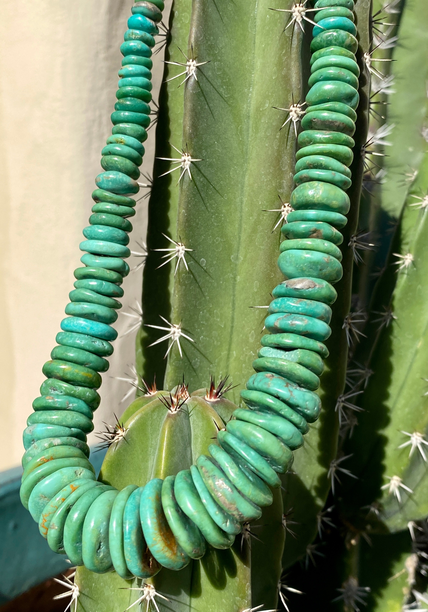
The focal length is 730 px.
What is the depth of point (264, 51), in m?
0.238
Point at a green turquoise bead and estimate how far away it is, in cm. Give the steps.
Location: (119, 532)
Edges: (119, 575), (121, 489)
Span in the image = sqrt((121 - 119)**2 + (575 - 489)**2) = 86 px
Real span ~ 2.2 cm
Distance = focal length * real span / span in the image = 730 * 2.2 / 86 = 18.7 cm
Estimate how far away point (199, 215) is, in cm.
24.4
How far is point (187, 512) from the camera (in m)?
0.186
